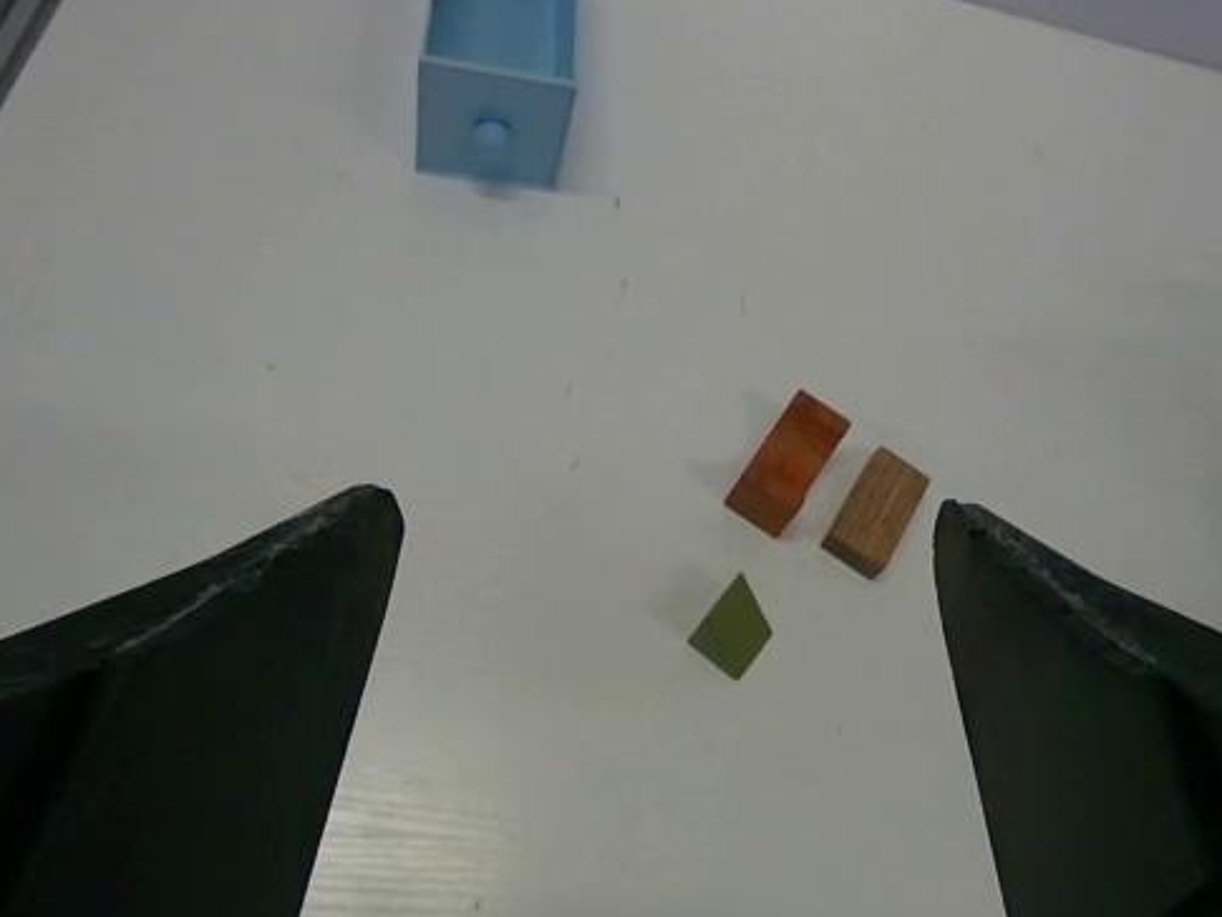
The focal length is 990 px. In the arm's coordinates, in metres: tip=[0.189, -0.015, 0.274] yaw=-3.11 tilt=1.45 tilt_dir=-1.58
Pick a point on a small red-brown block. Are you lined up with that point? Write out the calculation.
Small red-brown block: at (769, 492)
Going straight down, the gripper lands at: (487, 821)
Offset right in the picture ~ 0.105 m
Offset up in the picture ~ 0.139 m
Picture right, in the arm's axes = (cos(yaw), sin(yaw)) = (cos(-3.11), sin(-3.11)) = (-1.000, -0.032)
Picture up, in the arm's axes = (-sin(yaw), cos(yaw)) = (0.032, -1.000)
Move = offset right * picture right + offset up * picture up = 0.105 * (-1.000, -0.032) + 0.139 * (0.032, -1.000) = (-0.101, -0.142) m
Goal = tip + move = (0.189, -0.015) + (-0.101, -0.142) = (0.088, -0.157) m
Distance to move = sqrt((-0.101)**2 + (-0.142)**2) = 0.174 m
Lined up (within 0.02 m)? 0.174 >= 0.02, so no
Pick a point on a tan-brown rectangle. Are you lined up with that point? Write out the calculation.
Tan-brown rectangle: at (865, 535)
Going straight down, the gripper lands at: (487, 821)
Offset right in the picture ~ 0.155 m
Offset up in the picture ~ 0.129 m
Picture right, in the arm's axes = (cos(yaw), sin(yaw)) = (cos(-3.11), sin(-3.11)) = (-1.000, -0.032)
Picture up, in the arm's axes = (-sin(yaw), cos(yaw)) = (0.032, -1.000)
Move = offset right * picture right + offset up * picture up = 0.155 * (-1.000, -0.032) + 0.129 * (0.032, -1.000) = (-0.151, -0.134) m
Goal = tip + move = (0.189, -0.015) + (-0.151, -0.134) = (0.038, -0.149) m
Distance to move = sqrt((-0.151)**2 + (-0.134)**2) = 0.202 m
Lined up (within 0.02 m)? 0.202 >= 0.02, so no
